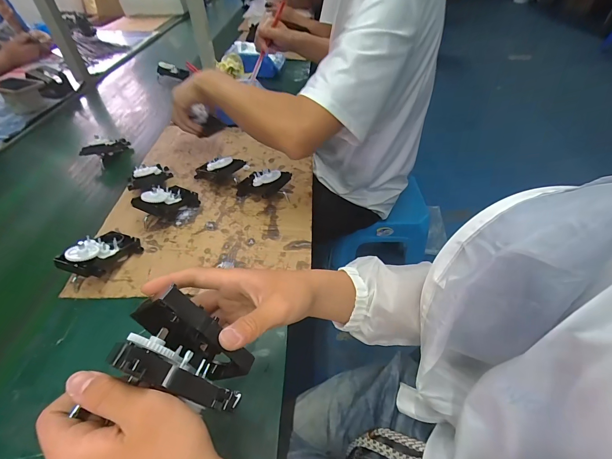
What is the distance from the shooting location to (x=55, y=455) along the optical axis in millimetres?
184

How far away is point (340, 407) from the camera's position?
460mm

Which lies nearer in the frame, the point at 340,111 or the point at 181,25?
the point at 340,111

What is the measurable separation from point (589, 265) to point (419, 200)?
748 millimetres

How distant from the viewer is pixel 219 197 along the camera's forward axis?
0.613 metres

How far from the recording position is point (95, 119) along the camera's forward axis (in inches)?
47.38

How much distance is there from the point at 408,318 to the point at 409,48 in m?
0.441

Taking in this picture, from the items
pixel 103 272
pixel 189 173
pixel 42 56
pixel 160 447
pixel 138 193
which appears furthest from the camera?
pixel 42 56

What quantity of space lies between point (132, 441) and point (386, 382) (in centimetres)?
37.4

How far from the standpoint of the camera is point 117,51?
144.6 centimetres

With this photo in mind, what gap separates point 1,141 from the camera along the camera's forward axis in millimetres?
814

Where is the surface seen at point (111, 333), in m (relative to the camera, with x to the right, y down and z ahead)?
(-0.276, 0.147, 0.427)

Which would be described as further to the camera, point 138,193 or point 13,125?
point 13,125

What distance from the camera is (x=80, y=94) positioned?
1.126m

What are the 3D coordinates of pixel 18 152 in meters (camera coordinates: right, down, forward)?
(-0.822, -0.222, 0.861)

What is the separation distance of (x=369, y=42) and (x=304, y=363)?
1042 millimetres

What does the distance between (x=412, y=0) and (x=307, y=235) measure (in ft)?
1.370

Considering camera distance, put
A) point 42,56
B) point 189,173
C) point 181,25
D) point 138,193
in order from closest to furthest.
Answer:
point 138,193
point 189,173
point 42,56
point 181,25

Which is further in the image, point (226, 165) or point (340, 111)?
point (226, 165)

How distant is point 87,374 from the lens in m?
0.212

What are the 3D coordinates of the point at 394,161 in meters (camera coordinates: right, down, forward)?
(0.226, -0.173, 0.763)

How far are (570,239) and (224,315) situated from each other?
0.310 metres

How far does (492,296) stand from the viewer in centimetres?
28.2
